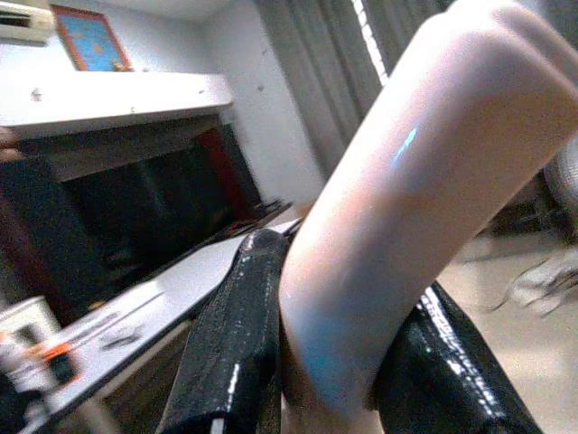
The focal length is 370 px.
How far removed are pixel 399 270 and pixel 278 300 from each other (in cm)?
2.3

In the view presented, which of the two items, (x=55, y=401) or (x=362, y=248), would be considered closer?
(x=362, y=248)

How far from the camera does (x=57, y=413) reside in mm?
791

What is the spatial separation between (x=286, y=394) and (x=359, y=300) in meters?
0.03

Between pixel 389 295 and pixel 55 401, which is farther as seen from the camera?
pixel 55 401

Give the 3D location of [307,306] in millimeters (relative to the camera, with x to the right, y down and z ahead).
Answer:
(3, 16, 62)

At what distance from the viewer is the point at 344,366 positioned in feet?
0.21

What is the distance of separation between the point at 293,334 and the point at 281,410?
0.01 m

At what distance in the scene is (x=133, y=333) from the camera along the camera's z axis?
108.1 centimetres

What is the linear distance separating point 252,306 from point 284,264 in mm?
15

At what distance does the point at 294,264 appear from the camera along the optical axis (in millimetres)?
65

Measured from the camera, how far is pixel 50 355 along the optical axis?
886 millimetres

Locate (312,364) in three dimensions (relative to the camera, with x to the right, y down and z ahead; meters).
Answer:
(0.004, 0.027, 0.064)

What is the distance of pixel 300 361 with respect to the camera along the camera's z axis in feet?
0.21

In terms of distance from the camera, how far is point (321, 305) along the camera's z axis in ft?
0.20

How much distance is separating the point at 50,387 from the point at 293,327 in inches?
40.99

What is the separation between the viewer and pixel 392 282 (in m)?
0.06

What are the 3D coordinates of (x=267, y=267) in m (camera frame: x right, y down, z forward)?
(-0.004, 0.011, 0.074)

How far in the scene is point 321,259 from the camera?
0.06m

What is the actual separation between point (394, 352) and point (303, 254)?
0.073 feet
